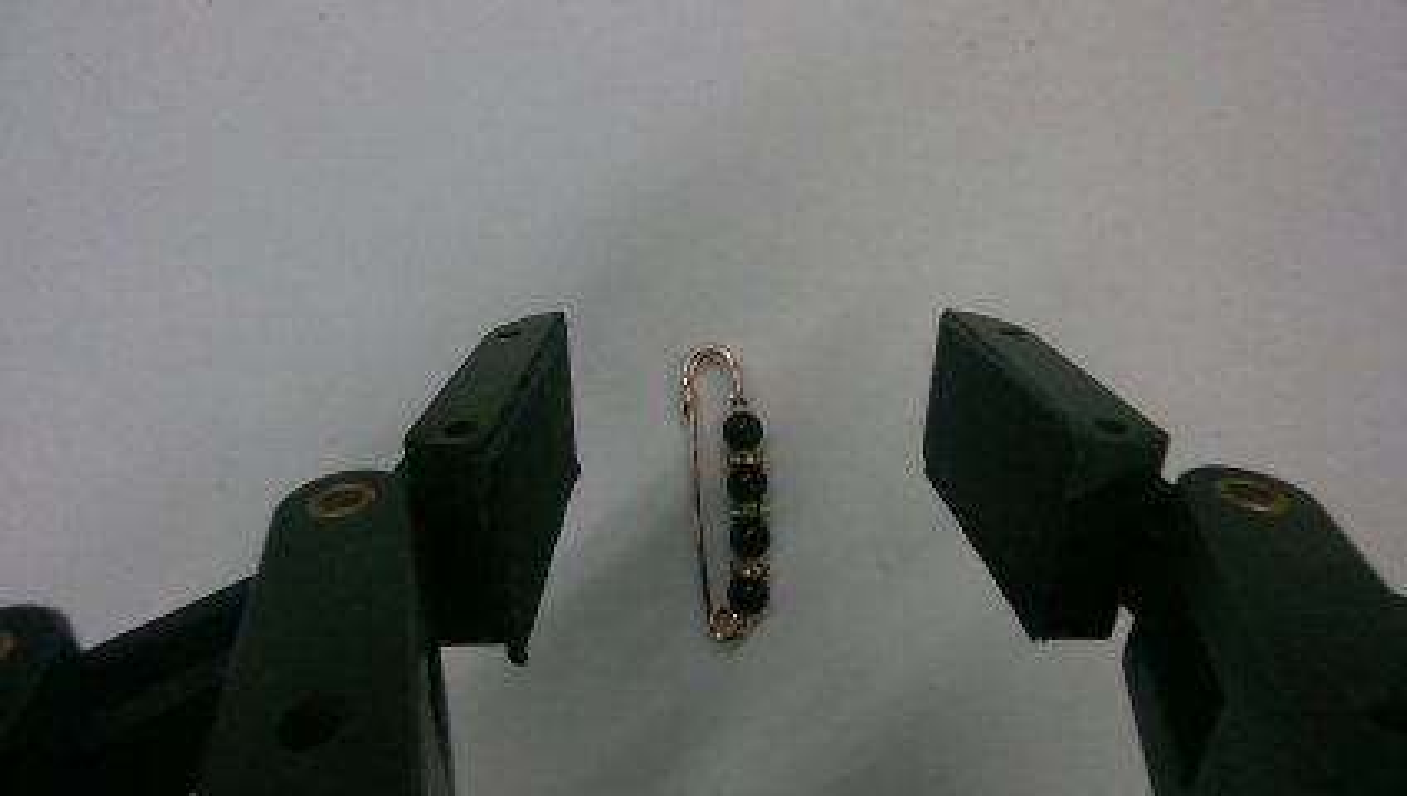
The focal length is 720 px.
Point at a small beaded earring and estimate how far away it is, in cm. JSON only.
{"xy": [748, 538], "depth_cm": 13.7}
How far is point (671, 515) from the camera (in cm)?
14.2
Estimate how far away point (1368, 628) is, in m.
0.057
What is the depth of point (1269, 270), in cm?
15.4
